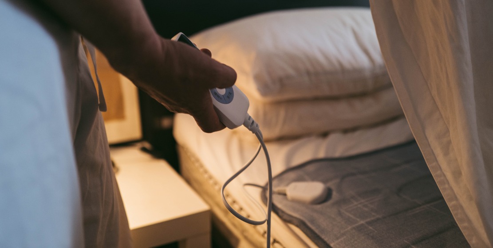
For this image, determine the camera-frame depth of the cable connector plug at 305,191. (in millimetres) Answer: 849
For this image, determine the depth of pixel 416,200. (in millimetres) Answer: 835
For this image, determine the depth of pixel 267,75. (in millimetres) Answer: 1030
